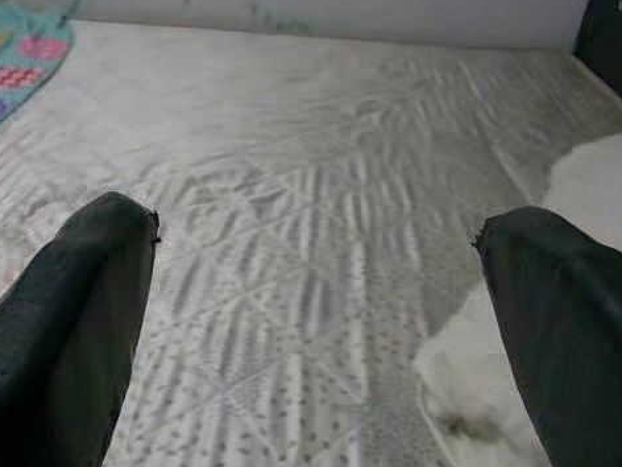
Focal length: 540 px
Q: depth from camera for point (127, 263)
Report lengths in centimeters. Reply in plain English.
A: Depth: 8.3 centimeters.
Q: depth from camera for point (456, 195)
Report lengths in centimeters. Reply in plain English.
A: Depth: 83.0 centimeters.
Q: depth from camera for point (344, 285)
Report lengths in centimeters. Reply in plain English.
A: Depth: 65.0 centimeters.
